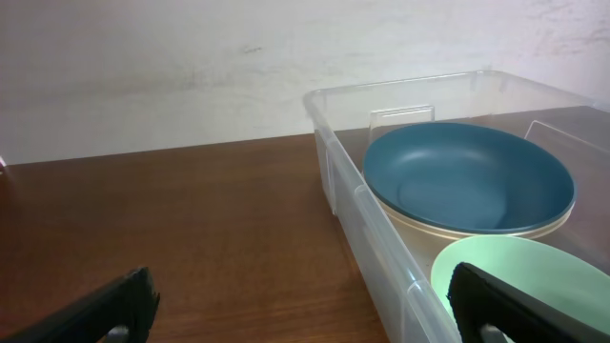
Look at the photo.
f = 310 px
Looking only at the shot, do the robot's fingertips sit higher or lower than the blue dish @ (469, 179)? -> lower
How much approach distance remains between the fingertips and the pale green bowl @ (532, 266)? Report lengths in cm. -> 11.3
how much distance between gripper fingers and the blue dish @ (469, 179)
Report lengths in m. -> 0.353
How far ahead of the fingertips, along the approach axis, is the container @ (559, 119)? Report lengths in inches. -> 10.4
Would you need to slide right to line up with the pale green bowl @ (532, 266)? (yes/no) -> yes
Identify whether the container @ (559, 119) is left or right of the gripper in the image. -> right
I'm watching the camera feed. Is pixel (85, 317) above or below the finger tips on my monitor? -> below
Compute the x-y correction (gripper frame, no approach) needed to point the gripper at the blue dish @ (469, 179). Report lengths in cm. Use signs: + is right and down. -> [20.3, 10.4]
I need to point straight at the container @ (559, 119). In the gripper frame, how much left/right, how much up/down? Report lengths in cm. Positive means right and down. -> [28.3, 2.5]
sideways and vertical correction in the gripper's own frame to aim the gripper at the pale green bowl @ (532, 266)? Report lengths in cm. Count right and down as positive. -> [17.8, 9.9]
